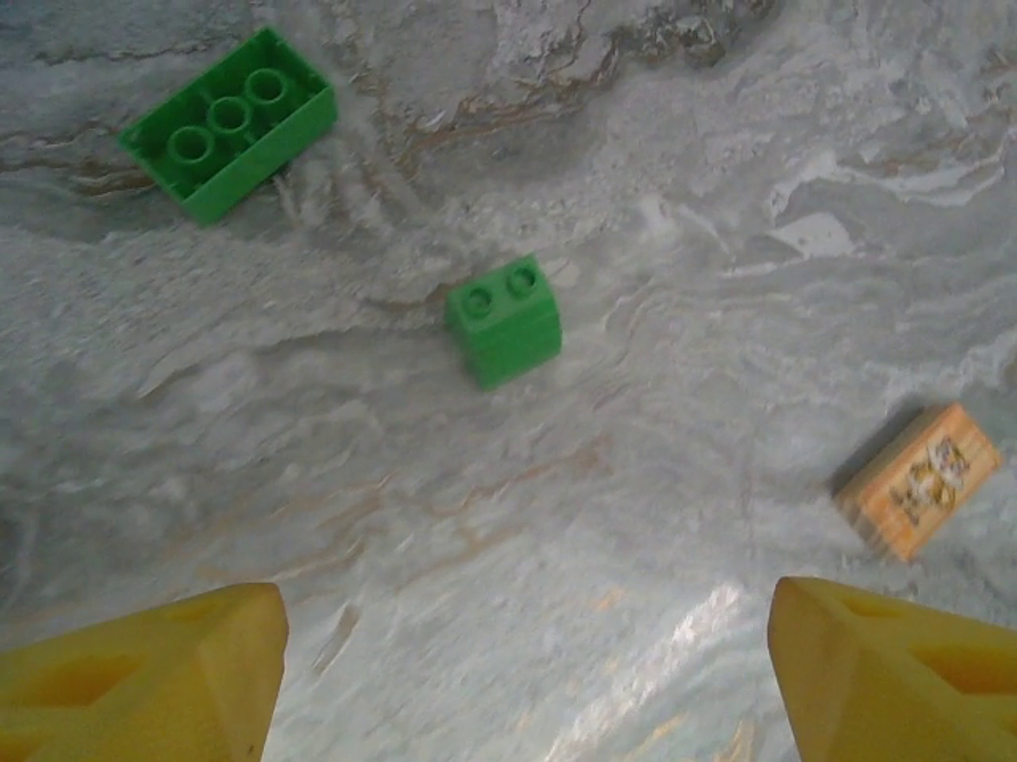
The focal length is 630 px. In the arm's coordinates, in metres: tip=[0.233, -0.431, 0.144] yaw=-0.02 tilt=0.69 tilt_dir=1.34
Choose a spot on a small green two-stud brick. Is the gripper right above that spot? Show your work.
Small green two-stud brick: pixel (506, 321)
Going straight down, the gripper lands at: (461, 566)
Offset right in the image ≈ 0.009 m
Offset up in the image ≈ 0.077 m
Image right, in the arm's axes = (cos(yaw), sin(yaw)) = (cos(-0.02), sin(-0.02)) = (1.000, -0.020)
Image up, in the arm's axes = (-sin(yaw), cos(yaw)) = (0.020, 1.000)
Move = offset right × image right + offset up × image up = 0.009 × (1.000, -0.020) + 0.077 × (0.020, 1.000) = (0.011, 0.077) m
New position = tip + move = (0.233, -0.431) + (0.011, 0.077) = (0.244, -0.354) m
Length of the move = √(0.011² + 0.077²) = 0.078 m
Lined up (within 0.02 m)? 0.078 ≥ 0.02, so no
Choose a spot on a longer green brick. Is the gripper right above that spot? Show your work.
Longer green brick: pixel (231, 124)
Going straight down, the gripper lands at: (461, 566)
Offset right in the image ≈ -0.084 m
Offset up in the image ≈ 0.146 m
Image right, in the arm's axes = (cos(yaw), sin(yaw)) = (cos(-0.02), sin(-0.02)) = (1.000, -0.020)
Image up, in the arm's axes = (-sin(yaw), cos(yaw)) = (0.020, 1.000)
Move = offset right × image right + offset up × image up = -0.084 × (1.000, -0.020) + 0.146 × (0.020, 1.000) = (-0.081, 0.148) m
New position = tip + move = (0.233, -0.431) + (-0.081, 0.148) = (0.152, -0.283) m
Length of the move = √((-0.081)² + 0.148²) = 0.169 m
Lined up (within 0.02 m)? 0.169 ≥ 0.02, so no
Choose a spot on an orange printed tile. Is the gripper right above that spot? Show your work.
Orange printed tile: pixel (922, 481)
Going straight down, the gripper lands at: (461, 566)
Offset right in the image ≈ 0.167 m
Offset up in the image ≈ 0.029 m
Image right, in the arm's axes = (cos(yaw), sin(yaw)) = (cos(-0.02), sin(-0.02)) = (1.000, -0.020)
Image up, in the arm's axes = (-sin(yaw), cos(yaw)) = (0.020, 1.000)
Move = offset right × image right + offset up × image up = 0.167 × (1.000, -0.020) + 0.029 × (0.020, 1.000) = (0.168, 0.026) m
New position = tip + move = (0.233, -0.431) + (0.168, 0.026) = (0.401, -0.405) m
Length of the move = √(0.168² + 0.026²) = 0.170 m
Lined up (within 0.02 m)? 0.170 ≥ 0.02, so no
